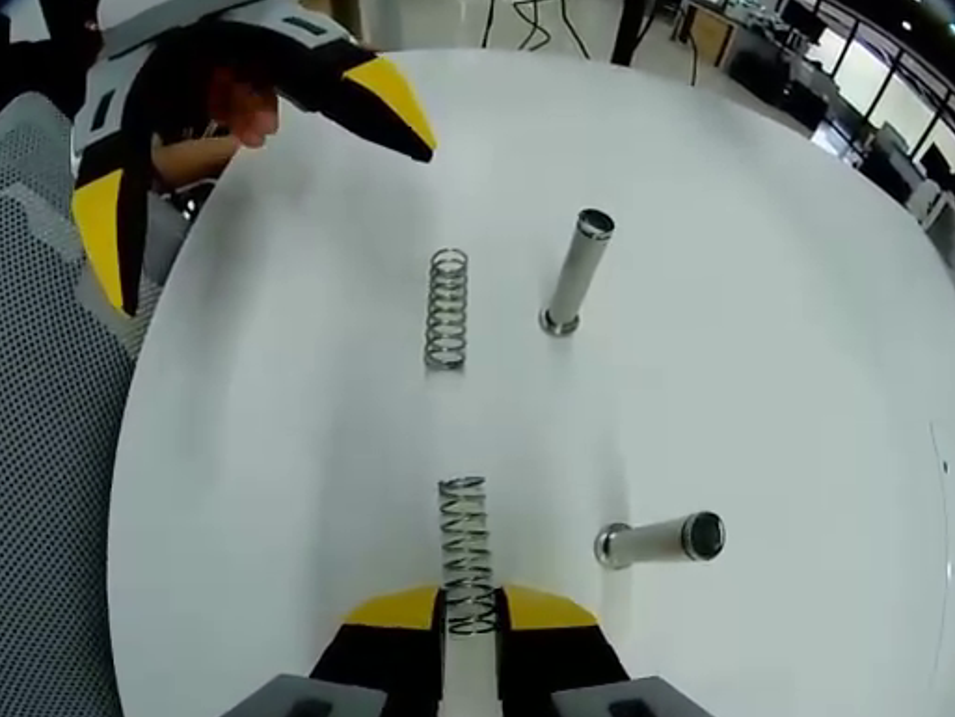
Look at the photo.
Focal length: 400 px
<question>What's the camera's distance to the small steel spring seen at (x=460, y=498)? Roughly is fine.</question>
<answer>About 5 in.</answer>
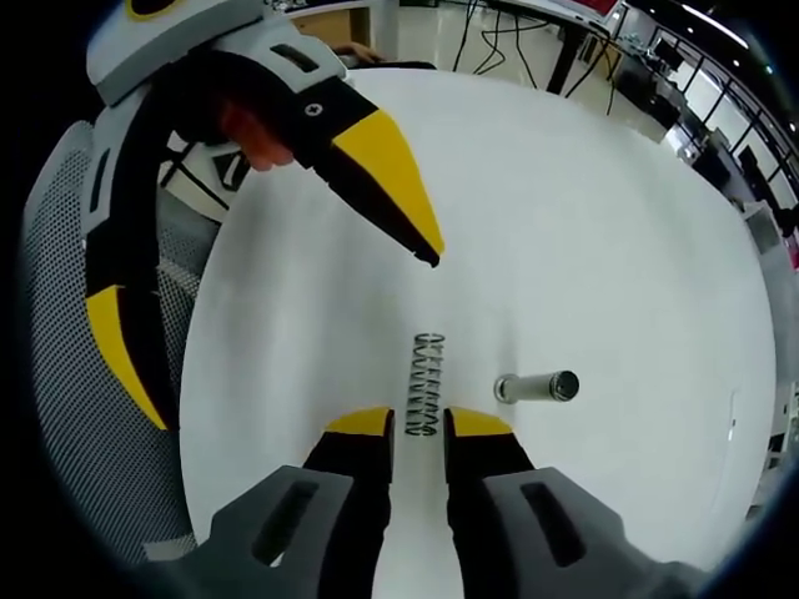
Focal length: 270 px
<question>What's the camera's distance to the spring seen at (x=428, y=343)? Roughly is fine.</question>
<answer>About 5 in.</answer>
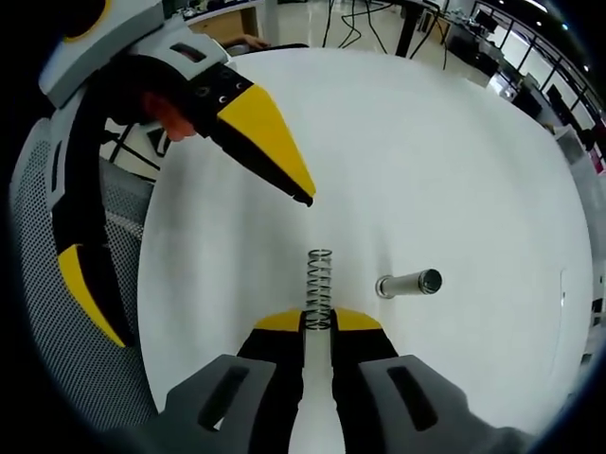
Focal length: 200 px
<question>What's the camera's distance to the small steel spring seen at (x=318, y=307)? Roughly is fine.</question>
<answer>About 5 in.</answer>
